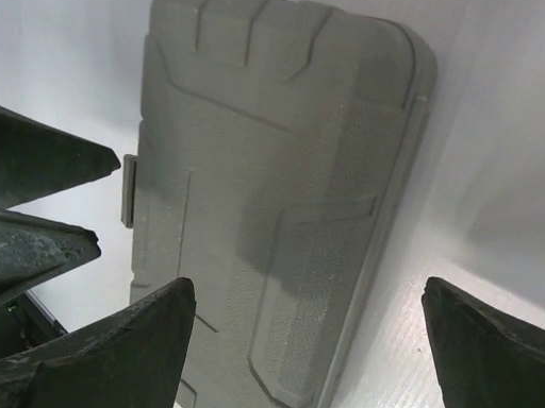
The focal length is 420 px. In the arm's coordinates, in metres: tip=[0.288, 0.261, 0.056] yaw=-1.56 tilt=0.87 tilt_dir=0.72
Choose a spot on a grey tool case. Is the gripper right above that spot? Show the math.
Grey tool case: pixel (284, 108)
Going straight down, the gripper lands at: (307, 285)
Gap right in the picture ~ -0.007 m
Gap up in the picture ~ 0.060 m
Picture right, in the arm's axes = (cos(yaw), sin(yaw)) = (cos(-1.56), sin(-1.56)) = (0.011, -1.000)
Picture up, in the arm's axes = (-sin(yaw), cos(yaw)) = (1.000, 0.011)
Move = gap right * picture right + gap up * picture up = -0.007 * (0.011, -1.000) + 0.060 * (1.000, 0.011) = (0.060, 0.008) m
Goal = tip + move = (0.288, 0.261) + (0.060, 0.008) = (0.348, 0.269) m
Distance to move = sqrt(0.060**2 + 0.008**2) = 0.061 m
Lined up (within 0.02 m)? 0.061 >= 0.02, so no
